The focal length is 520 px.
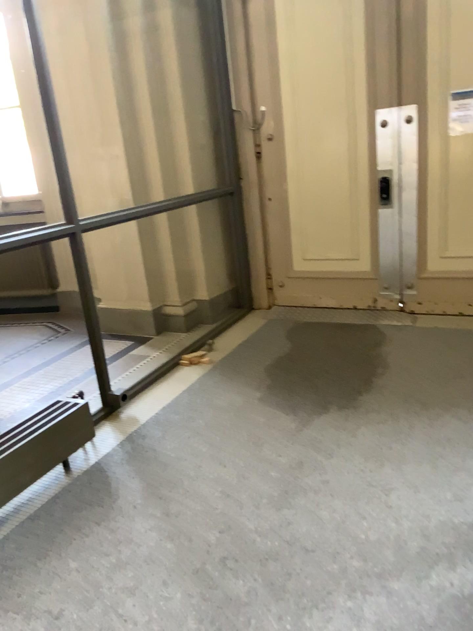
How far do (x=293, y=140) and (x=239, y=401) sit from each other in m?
2.31

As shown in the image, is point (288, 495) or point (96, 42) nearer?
point (288, 495)

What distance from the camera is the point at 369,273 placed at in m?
4.40

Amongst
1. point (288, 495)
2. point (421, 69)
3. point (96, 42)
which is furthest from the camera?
point (96, 42)

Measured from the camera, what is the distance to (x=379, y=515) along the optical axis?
2.09 m

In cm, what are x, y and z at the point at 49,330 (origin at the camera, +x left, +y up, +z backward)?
(177, -16, -491)

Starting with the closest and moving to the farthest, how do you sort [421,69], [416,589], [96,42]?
[416,589]
[421,69]
[96,42]

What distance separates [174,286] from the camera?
4582mm

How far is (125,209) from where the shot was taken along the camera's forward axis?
3.36m

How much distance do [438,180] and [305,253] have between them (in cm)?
123

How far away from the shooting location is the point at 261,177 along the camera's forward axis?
4562mm

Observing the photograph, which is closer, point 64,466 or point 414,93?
point 64,466

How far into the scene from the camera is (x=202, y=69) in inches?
171

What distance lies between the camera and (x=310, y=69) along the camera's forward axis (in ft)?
13.4

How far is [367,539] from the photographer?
1971mm

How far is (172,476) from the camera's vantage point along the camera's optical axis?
2.50m

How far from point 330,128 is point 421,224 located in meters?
1.05

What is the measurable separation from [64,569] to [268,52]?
391 centimetres

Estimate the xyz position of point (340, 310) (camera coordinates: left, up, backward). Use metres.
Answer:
(-0.89, 0.03, -4.55)

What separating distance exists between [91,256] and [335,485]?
3.16 metres

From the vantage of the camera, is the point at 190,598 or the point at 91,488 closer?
the point at 190,598

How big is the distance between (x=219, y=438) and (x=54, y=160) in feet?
5.61

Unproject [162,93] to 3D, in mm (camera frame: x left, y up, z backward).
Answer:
(591, 1736, -4133)
